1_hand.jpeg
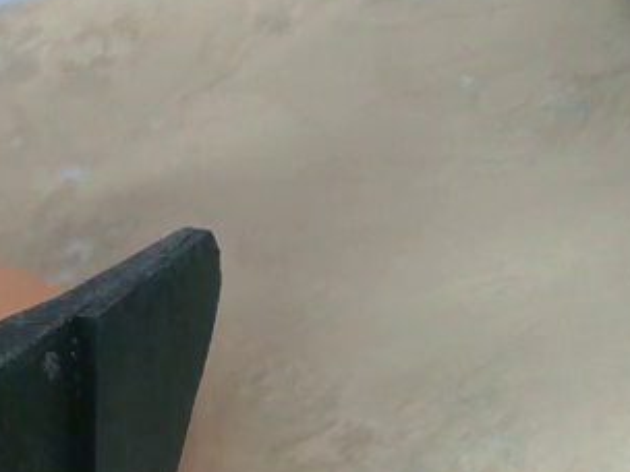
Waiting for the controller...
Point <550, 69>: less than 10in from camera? No.
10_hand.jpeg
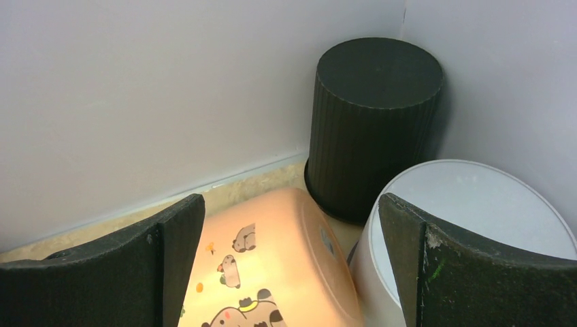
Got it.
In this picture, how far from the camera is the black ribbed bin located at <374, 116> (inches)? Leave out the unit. 15.4
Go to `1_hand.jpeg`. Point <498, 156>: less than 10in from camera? No.
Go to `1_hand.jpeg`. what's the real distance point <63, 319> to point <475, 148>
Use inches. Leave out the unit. 16.9
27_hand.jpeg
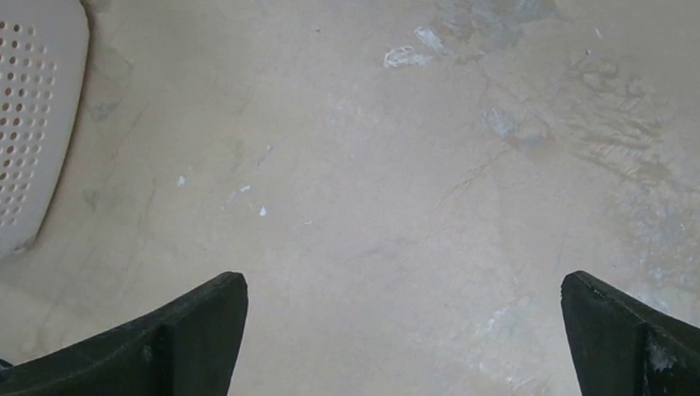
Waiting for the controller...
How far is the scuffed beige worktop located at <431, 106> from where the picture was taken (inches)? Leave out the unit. 14.2
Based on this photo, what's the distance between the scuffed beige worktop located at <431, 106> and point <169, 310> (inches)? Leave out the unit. 10.9
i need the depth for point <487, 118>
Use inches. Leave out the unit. 13.8
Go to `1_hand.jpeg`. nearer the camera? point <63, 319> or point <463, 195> point <63, 319>
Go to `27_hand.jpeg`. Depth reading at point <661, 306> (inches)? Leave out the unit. 12.8
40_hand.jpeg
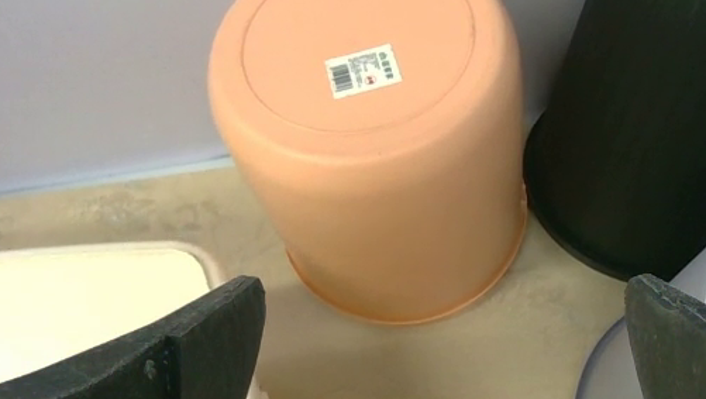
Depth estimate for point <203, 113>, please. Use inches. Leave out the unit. 24.8
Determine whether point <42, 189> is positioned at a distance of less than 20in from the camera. No.
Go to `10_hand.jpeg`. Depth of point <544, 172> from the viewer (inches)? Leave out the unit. 12.9
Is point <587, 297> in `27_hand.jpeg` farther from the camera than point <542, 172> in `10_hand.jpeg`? No.
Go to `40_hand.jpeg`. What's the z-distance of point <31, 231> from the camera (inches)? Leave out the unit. 26.8
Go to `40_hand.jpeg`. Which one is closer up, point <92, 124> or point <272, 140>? point <272, 140>
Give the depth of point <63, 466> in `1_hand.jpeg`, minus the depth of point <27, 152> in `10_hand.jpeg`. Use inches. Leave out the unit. -15.5
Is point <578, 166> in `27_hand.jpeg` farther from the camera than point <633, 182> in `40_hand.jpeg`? No.
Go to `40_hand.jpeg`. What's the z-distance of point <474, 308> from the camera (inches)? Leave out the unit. 21.5
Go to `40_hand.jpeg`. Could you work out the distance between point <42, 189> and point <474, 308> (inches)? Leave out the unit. 18.8
